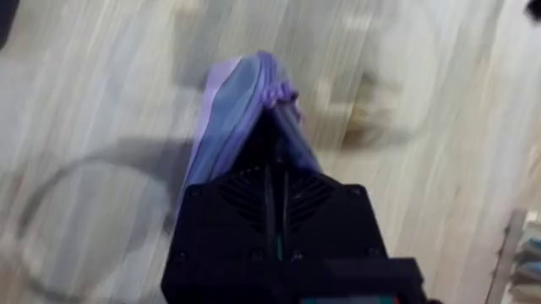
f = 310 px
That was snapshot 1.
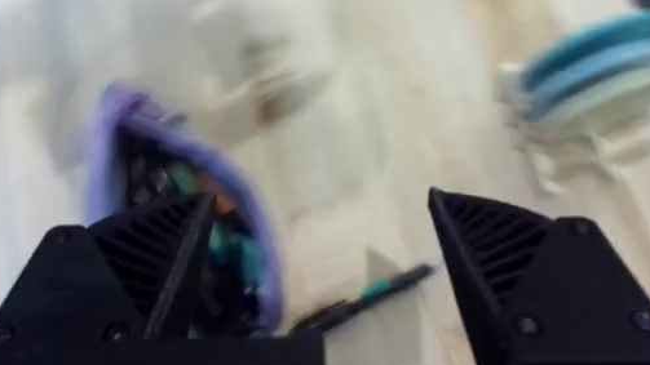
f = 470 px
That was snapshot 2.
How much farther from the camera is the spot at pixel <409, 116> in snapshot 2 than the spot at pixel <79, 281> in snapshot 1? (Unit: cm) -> 17.8
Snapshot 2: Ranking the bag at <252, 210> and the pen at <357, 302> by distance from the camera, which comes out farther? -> pen
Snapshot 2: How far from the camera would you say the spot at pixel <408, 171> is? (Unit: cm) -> 41.8
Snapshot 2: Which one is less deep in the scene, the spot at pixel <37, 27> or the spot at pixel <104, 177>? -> spot at pixel <104, 177>
